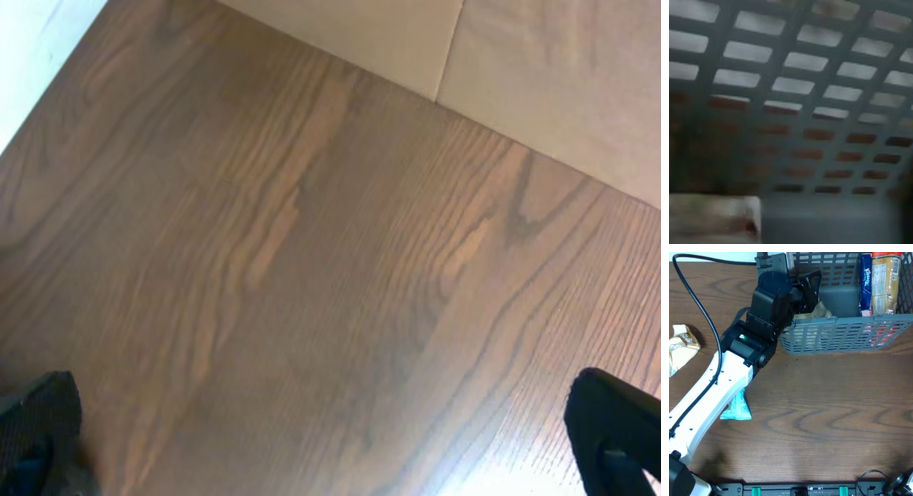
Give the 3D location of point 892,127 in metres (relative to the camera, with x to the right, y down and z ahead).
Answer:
(0.079, 0.004, 0.375)

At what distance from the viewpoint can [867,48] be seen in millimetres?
305

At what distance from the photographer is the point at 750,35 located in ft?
0.933

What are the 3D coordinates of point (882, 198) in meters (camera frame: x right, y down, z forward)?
(0.084, 0.070, 0.448)

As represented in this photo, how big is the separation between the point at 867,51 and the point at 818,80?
0.037 meters

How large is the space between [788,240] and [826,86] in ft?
0.524

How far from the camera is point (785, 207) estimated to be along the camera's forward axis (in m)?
0.426

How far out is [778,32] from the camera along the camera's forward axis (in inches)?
11.22

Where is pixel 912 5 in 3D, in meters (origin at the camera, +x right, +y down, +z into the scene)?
(0.071, -0.069, 0.281)

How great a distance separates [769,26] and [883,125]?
0.438 feet

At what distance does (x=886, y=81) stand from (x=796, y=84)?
0.062m

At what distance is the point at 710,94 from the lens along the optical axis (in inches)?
12.52

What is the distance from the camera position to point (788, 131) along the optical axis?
0.358 metres

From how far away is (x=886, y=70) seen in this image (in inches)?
12.72

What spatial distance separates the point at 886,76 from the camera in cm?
32.7

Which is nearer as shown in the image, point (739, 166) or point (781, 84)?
point (781, 84)

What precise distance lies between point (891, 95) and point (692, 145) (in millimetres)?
139

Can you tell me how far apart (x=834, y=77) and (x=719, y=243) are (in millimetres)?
150

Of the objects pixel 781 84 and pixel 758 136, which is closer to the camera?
pixel 781 84

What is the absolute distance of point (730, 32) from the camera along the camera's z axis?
0.921 feet
